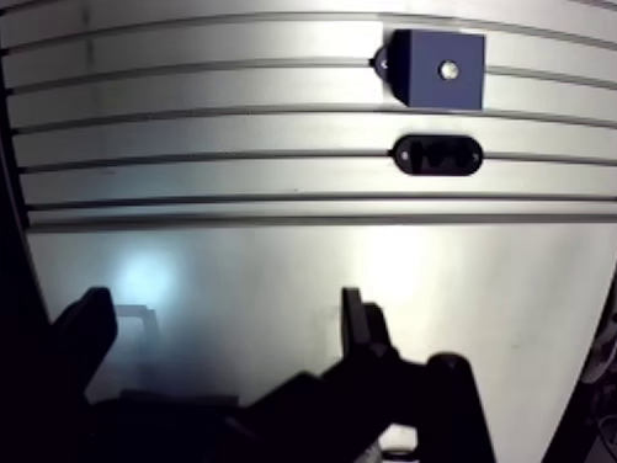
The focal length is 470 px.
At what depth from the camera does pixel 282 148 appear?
50.7 cm

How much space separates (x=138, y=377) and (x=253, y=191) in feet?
1.06

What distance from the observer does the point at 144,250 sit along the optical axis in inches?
21.20

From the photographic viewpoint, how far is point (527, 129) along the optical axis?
0.50m

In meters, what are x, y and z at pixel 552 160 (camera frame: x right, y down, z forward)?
(0.298, -0.088, 0.519)

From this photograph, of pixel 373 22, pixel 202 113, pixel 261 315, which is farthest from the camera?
pixel 261 315

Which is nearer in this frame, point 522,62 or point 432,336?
point 522,62

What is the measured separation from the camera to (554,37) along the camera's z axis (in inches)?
18.07

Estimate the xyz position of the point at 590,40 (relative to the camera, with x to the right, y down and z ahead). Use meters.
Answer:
(0.337, -0.232, 0.459)

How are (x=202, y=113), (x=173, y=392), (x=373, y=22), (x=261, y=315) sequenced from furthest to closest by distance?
(x=173, y=392) > (x=261, y=315) > (x=202, y=113) > (x=373, y=22)

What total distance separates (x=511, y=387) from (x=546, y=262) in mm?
213

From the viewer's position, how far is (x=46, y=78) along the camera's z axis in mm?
460

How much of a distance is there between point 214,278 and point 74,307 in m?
0.41

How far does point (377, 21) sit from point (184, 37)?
202 mm

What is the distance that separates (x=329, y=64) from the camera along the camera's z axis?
47.6cm

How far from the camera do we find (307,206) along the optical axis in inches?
21.12

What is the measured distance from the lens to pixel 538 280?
1.864ft

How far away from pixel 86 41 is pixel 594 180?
63.2 cm

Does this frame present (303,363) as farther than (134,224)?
Yes

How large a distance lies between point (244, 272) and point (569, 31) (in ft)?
1.58

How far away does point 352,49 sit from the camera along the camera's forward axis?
1.523 ft

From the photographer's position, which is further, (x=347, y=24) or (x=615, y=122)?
(x=615, y=122)

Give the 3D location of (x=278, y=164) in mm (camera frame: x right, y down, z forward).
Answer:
(-32, -73, 514)
